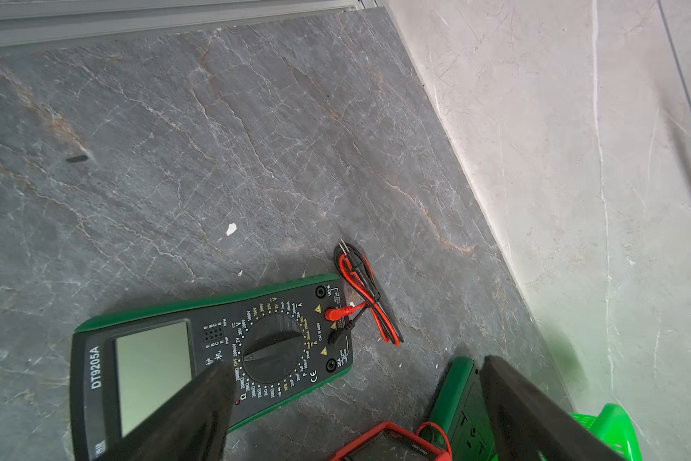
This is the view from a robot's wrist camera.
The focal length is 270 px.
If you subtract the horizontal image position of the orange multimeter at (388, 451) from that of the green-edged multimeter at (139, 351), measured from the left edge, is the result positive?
no

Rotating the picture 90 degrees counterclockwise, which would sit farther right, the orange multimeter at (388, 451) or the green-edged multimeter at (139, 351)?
the orange multimeter

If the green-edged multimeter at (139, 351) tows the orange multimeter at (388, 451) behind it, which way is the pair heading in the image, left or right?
left

